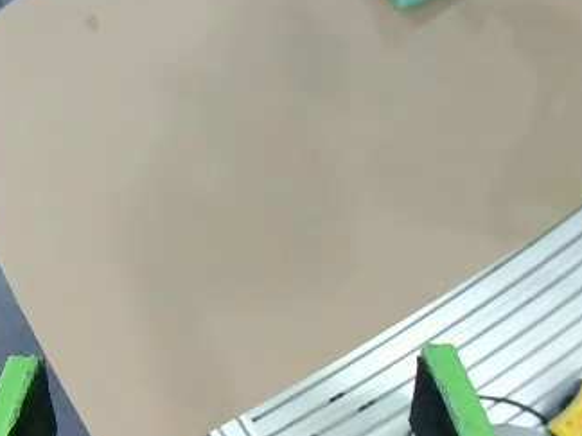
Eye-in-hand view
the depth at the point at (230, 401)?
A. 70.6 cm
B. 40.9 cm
A.
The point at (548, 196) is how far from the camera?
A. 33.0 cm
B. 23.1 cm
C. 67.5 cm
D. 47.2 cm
C.
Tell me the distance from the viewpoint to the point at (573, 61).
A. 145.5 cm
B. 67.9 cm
B.
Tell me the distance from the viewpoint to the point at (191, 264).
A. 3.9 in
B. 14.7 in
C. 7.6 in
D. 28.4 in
D.
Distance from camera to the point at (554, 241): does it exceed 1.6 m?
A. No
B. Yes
A.
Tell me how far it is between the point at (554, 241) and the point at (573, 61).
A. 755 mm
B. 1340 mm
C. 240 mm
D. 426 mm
C.
